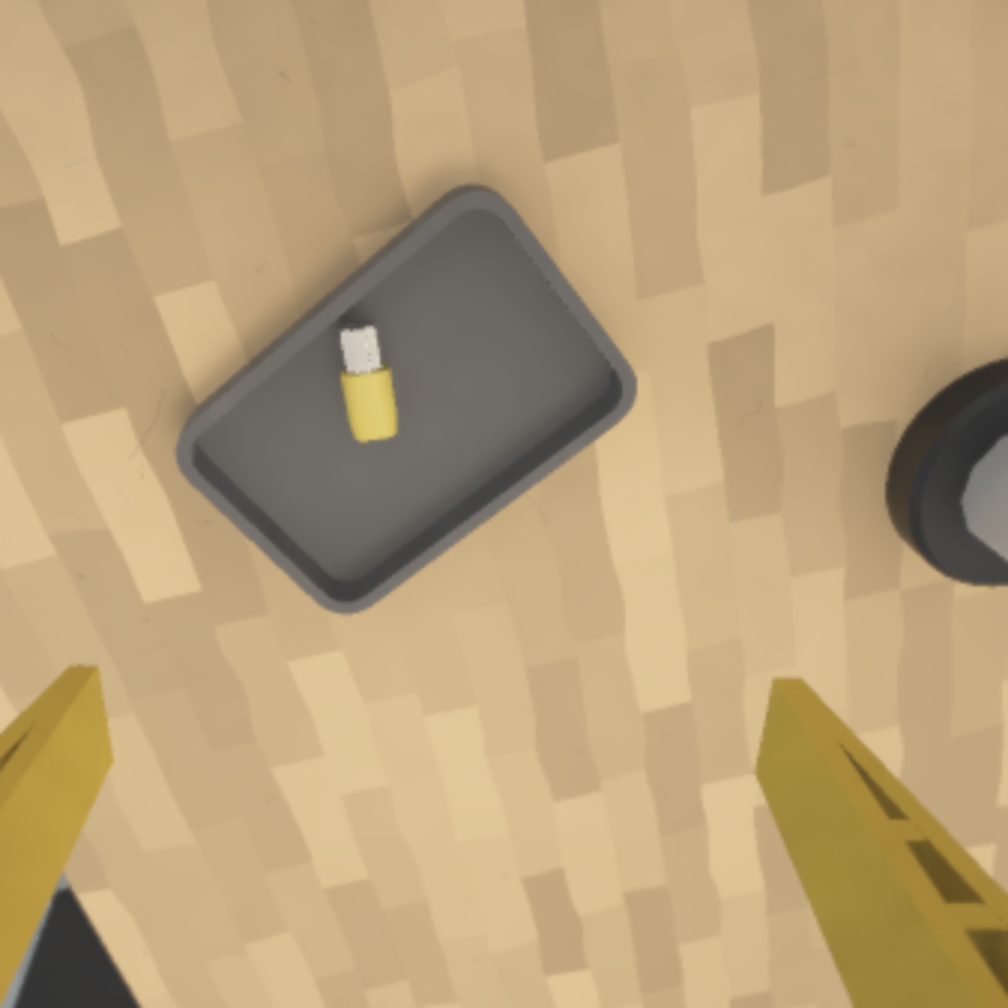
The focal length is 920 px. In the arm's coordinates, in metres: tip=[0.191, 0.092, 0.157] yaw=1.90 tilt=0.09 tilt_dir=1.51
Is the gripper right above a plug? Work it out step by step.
Plug: pixel (366, 384)
Where the gripper would land: (387, 298)
Offset right in the picture: about -0.008 m
Offset up in the picture: about -0.026 m
Picture right, in the arm's axes = (cos(yaw), sin(yaw)) = (cos(1.90), sin(1.90)) = (-0.323, 0.946)
Picture up, in the arm's axes = (-sin(yaw), cos(yaw)) = (-0.946, -0.323)
Move = offset right * picture right + offset up * picture up = -0.008 * (-0.323, 0.946) + (-0.026) * (-0.946, -0.323) = (0.027, 0.001) m
Target = tip + move = (0.191, 0.092) + (0.027, 0.001) = (0.218, 0.093) m
Length of the move = sqrt(0.027^2 + 0.001^2) = 0.027 m
Lined up (within 0.02 m)? 0.027 >= 0.02, so no
